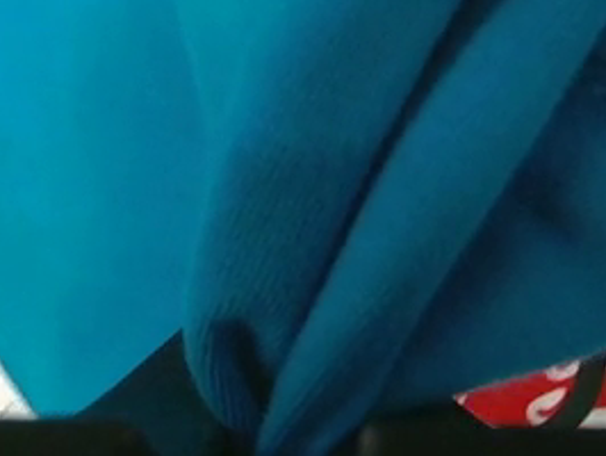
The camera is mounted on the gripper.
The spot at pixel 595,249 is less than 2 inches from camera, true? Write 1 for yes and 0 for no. 0
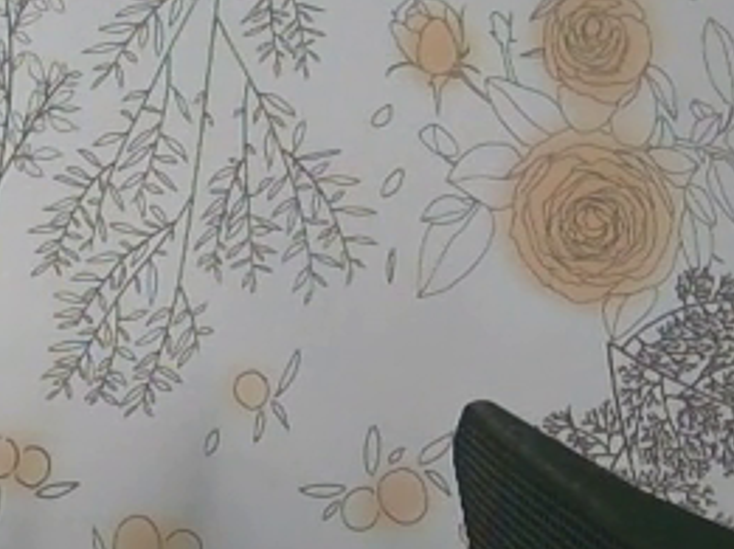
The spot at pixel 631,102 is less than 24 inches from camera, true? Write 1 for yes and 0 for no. 1
